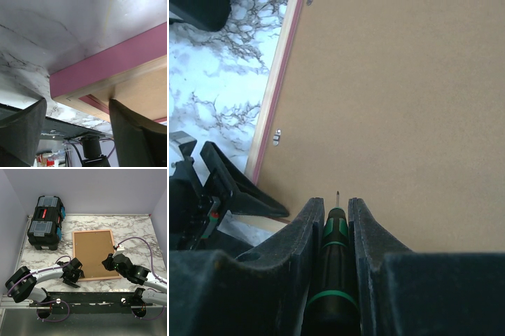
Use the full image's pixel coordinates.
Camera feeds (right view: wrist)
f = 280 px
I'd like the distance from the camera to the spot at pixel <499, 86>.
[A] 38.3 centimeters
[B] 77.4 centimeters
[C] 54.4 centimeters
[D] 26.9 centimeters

[D]

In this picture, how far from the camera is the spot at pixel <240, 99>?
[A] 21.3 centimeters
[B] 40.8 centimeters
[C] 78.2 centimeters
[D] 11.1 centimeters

[B]

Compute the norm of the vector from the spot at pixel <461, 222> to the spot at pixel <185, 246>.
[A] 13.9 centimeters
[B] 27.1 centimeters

[B]

